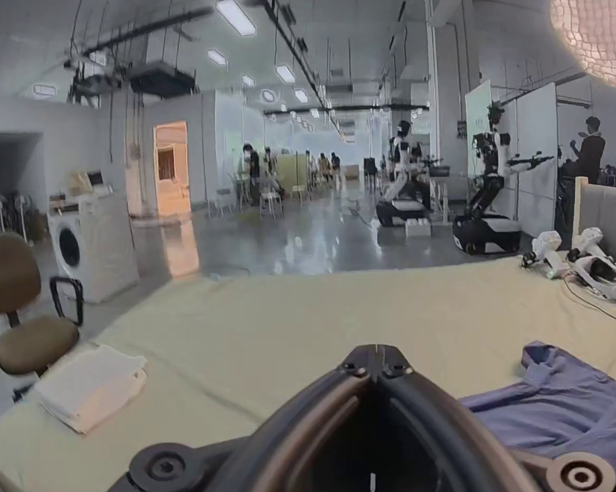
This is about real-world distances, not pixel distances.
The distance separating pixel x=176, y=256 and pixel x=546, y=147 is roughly 4.43 m.
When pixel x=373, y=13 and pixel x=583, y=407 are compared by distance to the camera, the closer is pixel x=583, y=407.
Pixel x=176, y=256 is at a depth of 3.62 m.
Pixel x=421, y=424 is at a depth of 0.07 m.
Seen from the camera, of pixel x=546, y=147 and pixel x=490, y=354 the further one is pixel x=546, y=147.
